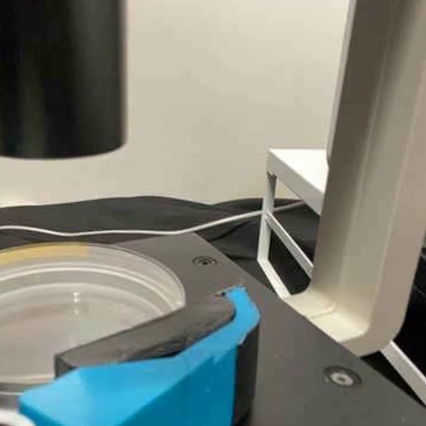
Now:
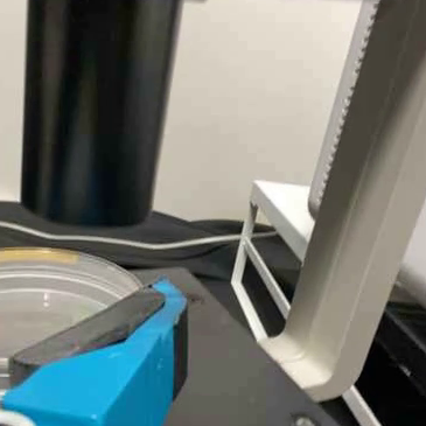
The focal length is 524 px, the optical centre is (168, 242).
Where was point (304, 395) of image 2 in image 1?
[341, 349]
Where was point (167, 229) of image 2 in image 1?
[186, 213]
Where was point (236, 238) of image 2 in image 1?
[257, 214]
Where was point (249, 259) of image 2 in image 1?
[273, 233]
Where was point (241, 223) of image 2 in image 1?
[260, 199]
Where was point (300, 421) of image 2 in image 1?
[335, 375]
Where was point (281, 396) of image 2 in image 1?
[311, 351]
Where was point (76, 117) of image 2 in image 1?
[9, 20]
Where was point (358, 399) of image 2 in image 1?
[407, 361]
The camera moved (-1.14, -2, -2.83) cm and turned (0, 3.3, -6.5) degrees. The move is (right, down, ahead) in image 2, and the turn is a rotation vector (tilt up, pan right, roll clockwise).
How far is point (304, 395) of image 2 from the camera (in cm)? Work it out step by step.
Match in image 1: (341, 349)
Lens distortion: small
Without the rotation = (341, 349) rotated by (0, -3.3, 6.5) degrees = (295, 364)
Parallax in y = 364 - 395 = -31 px
Pixels from centre = 364 - 242 = 122 px
Depth = (focal length * move down - pixels from centre * move ahead) / parallax = (524 * (-2) - 122 * (-2.83)) / (-31) = (-1048 - (-345.26)) / (-31) = -702.74 / (-31) = 22.7 cm
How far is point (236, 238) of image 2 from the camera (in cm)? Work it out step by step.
Match in image 1: (257, 214)
Lens distortion: small
Without the rotation = (257, 214) rotated by (0, -3.3, 6.5) degrees = (229, 223)
Parallax in y = 223 - 238 = -15 px
Pixels from centre = 223 - 242 = -19 px
Depth = (focal length * move down - pixels from centre * move ahead) / parallax = (524 * (-2) - (-19) * (-2.83)) / (-15) = (-1048 - 53.77) / (-15) = -1101.77 / (-15) = 73.5 cm
